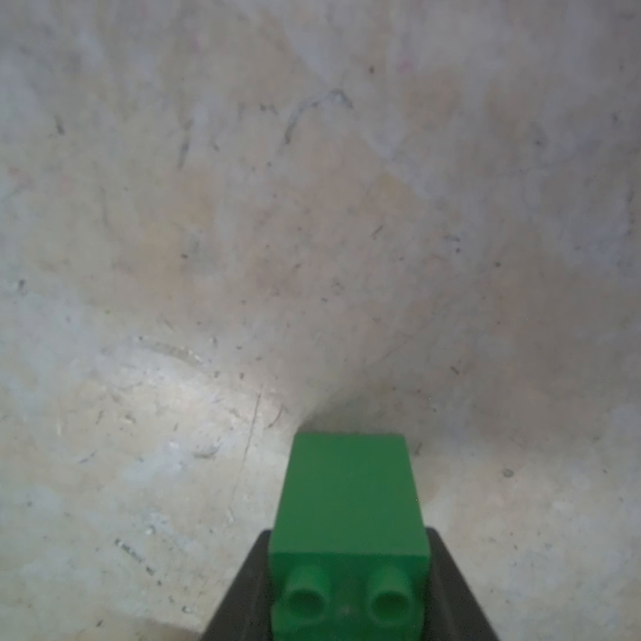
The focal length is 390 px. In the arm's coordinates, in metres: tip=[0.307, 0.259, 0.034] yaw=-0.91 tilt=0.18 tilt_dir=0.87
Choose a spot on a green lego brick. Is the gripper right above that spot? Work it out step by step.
Green lego brick: pixel (347, 505)
Where the gripper would land: (354, 537)
Gap right in the image ≈ -0.002 m
Gap up in the image ≈ 0.013 m
Image right, in the arm's axes = (cos(yaw), sin(yaw)) = (cos(-0.91), sin(-0.91)) = (0.614, -0.790)
Image up, in the arm's axes = (-sin(yaw), cos(yaw)) = (0.790, 0.614)
Move = gap right × image right + gap up × image up = -0.002 × (0.614, -0.790) + 0.013 × (0.790, 0.614) = (0.009, 0.010) m
Goal = tip + move = (0.307, 0.259) + (0.009, 0.010) = (0.316, 0.269) m
Length of the move = √(0.009² + 0.010²) = 0.013 m
Lined up (within 0.02 m)? 0.013 < 0.02, so yes
